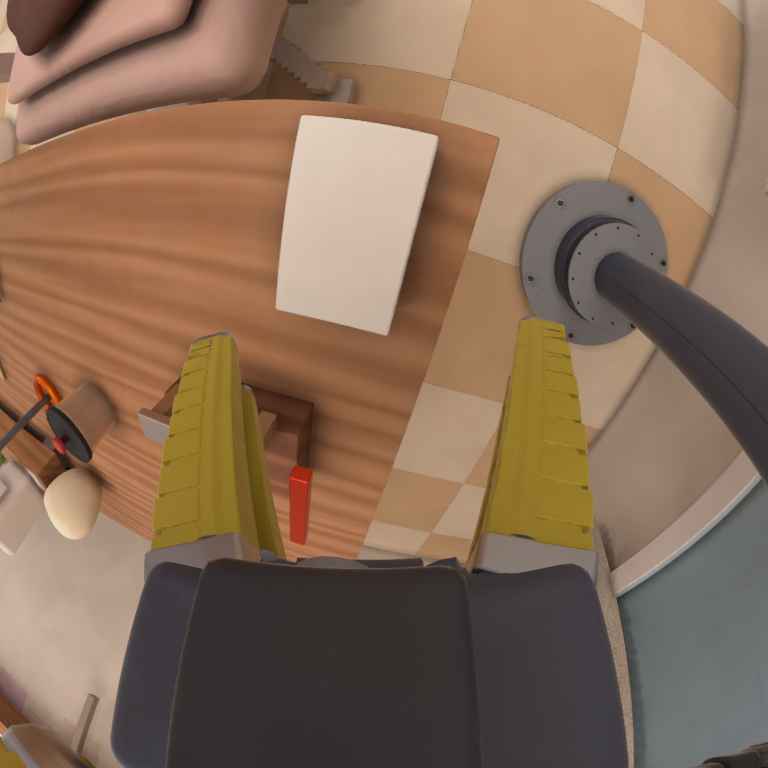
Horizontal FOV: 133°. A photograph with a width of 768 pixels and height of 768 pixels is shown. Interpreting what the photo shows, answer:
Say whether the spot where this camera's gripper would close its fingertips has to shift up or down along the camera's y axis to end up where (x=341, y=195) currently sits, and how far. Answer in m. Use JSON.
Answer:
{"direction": "up", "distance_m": 0.098}

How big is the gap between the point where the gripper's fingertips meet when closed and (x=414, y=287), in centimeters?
12.0

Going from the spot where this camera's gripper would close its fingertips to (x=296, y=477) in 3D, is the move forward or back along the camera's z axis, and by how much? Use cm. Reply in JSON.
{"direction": "forward", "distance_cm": 8.9}

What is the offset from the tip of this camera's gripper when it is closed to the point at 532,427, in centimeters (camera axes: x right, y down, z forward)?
(4.2, 2.1, -6.7)

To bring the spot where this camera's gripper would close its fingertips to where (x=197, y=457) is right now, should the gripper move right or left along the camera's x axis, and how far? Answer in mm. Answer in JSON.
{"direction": "left", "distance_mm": 45}

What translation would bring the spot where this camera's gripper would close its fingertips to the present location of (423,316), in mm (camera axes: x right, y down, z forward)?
(35, -44, 110)

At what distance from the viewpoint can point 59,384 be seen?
0.40m

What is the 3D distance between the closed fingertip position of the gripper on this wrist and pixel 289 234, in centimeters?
10.5

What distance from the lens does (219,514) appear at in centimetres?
6.4

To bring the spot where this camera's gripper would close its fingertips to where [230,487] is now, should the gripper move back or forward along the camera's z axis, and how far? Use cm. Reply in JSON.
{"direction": "back", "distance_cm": 7.6}

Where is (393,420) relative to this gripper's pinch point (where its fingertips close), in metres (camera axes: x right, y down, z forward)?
(0.013, 0.046, 0.175)

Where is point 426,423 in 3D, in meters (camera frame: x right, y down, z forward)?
(0.167, 0.155, 1.283)

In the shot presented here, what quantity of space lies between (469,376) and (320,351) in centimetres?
92.1

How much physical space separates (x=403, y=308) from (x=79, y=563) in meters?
2.40

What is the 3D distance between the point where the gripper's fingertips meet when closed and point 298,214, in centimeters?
10.7

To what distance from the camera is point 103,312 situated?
11.60 inches

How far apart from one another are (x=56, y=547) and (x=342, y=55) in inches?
112.46

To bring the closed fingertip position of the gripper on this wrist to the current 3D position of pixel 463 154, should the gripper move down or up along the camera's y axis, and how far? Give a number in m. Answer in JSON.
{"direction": "up", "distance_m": 0.146}

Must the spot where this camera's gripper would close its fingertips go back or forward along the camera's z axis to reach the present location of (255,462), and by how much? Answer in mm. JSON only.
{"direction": "back", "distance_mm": 32}

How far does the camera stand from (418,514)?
1649 millimetres
